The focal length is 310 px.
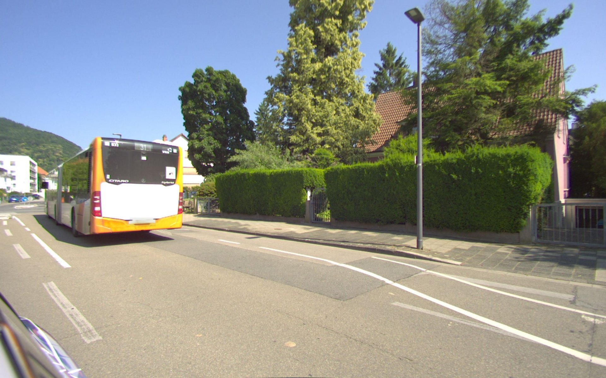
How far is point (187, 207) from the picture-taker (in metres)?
9.74

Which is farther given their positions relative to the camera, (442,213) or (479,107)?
(479,107)

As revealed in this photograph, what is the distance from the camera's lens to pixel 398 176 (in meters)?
10.5

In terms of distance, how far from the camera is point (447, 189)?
9.42m

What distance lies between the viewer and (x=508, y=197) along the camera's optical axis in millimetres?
8414

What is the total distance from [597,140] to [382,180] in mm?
23175

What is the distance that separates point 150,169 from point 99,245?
8.55 feet

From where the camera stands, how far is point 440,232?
9.89 meters

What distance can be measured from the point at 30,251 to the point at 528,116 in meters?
18.1

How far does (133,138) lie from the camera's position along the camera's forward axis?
344 inches

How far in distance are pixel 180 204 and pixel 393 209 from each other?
691cm

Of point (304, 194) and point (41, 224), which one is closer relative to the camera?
point (304, 194)

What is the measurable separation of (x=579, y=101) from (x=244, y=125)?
25.5 metres

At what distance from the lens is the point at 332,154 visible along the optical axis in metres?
16.9

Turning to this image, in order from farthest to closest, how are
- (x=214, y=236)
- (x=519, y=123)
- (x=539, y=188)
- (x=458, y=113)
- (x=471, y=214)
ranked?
(x=458, y=113) → (x=519, y=123) → (x=214, y=236) → (x=471, y=214) → (x=539, y=188)

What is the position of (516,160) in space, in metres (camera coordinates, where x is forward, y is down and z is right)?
(8.28, -0.71, 5.75)

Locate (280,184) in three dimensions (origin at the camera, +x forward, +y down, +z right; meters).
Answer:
(14.57, -0.14, -0.83)

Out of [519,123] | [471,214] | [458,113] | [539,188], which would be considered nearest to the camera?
[539,188]

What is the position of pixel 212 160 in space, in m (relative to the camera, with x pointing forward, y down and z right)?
(27.65, -2.37, -7.57)

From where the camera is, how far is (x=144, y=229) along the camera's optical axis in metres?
8.81

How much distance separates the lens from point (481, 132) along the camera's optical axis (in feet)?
55.1

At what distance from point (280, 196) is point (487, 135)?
10.9 metres

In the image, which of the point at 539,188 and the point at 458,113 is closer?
the point at 539,188
